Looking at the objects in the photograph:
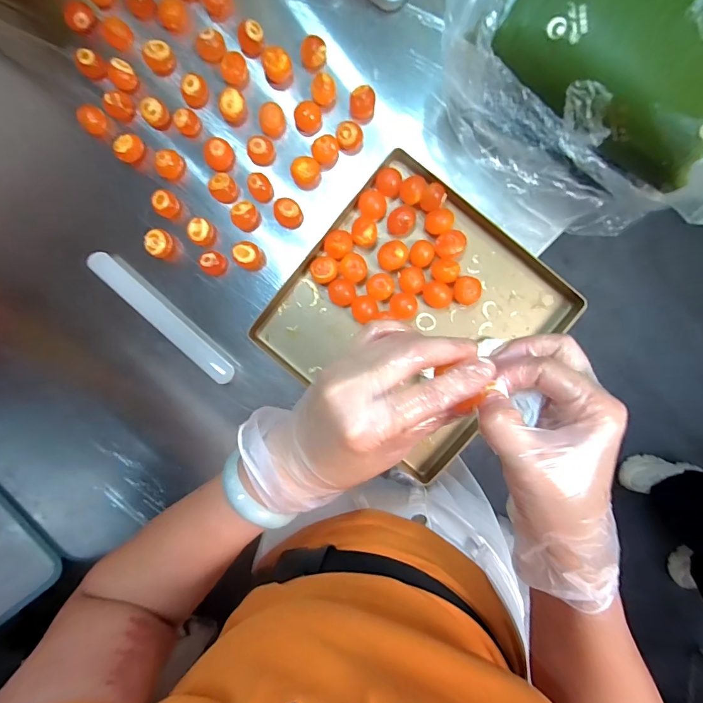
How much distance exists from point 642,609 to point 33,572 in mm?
1843

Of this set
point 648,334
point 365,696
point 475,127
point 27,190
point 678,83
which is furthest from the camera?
point 648,334

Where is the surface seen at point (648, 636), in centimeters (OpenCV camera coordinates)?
(107.6, 103.4, 137.3)

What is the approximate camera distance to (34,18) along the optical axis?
21.03 inches

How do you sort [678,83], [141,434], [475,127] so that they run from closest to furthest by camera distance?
[678,83] < [475,127] < [141,434]

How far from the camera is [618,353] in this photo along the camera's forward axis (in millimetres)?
1491

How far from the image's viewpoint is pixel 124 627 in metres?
0.24

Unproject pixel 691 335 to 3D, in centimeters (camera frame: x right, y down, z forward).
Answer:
(111.3, -5.1, 125.2)

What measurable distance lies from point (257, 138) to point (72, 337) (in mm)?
508

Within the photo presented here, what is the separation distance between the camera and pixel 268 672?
18.6 cm

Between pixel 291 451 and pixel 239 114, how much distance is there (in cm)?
42.3

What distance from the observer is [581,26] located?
1.067 feet

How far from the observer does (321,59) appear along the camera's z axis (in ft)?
1.51

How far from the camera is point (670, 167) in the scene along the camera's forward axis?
13.36 inches

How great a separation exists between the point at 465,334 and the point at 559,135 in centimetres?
21.6

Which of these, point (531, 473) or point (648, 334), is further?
point (648, 334)

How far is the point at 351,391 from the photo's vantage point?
7.60 inches

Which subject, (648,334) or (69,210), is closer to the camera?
(69,210)

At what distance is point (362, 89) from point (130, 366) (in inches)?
25.80

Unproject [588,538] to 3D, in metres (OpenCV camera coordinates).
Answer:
(0.123, 0.097, 0.198)

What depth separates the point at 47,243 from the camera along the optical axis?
654 millimetres

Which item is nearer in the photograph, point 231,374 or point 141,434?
point 231,374

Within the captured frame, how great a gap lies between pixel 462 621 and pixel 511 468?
0.611 feet
